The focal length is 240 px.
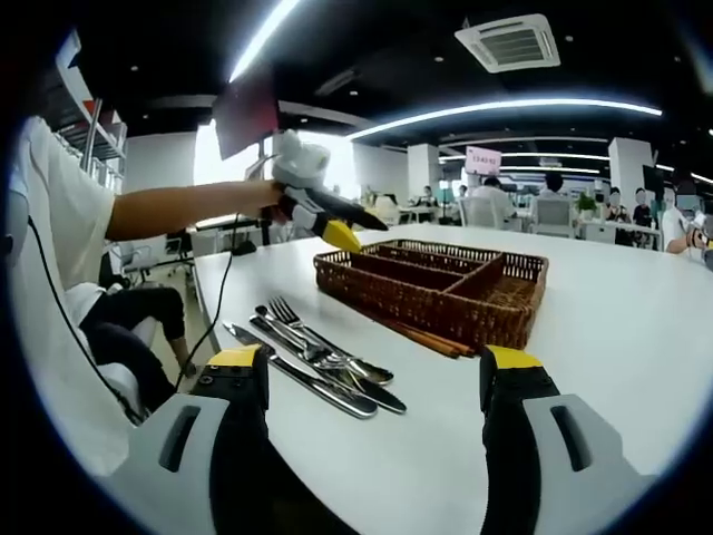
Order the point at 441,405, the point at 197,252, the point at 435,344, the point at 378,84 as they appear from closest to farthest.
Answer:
1. the point at 441,405
2. the point at 435,344
3. the point at 197,252
4. the point at 378,84

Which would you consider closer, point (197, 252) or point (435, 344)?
point (435, 344)

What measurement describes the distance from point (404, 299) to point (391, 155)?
5.933 m

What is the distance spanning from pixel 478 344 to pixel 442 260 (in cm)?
22.0

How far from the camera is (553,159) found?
3613mm

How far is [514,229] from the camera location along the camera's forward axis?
2.108 metres

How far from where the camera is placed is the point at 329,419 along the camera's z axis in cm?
12.9

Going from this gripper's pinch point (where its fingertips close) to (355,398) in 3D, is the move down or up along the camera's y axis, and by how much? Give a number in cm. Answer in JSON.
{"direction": "down", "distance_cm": 5.7}

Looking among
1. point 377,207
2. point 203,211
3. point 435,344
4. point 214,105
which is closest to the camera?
point 435,344

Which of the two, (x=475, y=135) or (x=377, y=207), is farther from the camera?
(x=475, y=135)

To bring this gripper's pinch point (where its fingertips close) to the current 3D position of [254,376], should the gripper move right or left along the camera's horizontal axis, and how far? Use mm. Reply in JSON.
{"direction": "left", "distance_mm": 59}

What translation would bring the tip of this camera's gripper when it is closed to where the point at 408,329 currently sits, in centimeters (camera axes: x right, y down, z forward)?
(3.1, 3.4, 11.6)

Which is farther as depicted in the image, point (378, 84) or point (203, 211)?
point (378, 84)

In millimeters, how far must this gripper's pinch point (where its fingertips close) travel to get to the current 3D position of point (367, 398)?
63

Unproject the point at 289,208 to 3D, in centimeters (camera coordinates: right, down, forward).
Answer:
(-10.7, -5.1, 30.0)

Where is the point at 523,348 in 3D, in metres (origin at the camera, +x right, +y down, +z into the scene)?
(0.149, 0.099, 0.179)

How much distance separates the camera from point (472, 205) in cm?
216.3

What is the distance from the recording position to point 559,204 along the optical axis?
170.9cm

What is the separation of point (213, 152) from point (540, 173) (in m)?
6.464

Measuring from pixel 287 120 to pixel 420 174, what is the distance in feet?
10.763

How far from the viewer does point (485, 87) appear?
8.288ft

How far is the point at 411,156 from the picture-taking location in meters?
5.508

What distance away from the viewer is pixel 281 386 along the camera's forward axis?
160 mm

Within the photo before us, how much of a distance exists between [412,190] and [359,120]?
7.122ft

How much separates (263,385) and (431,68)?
3.411 meters

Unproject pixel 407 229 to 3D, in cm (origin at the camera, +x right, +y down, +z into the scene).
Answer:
(18.2, -8.7, 113.7)

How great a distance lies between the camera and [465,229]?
1.127m
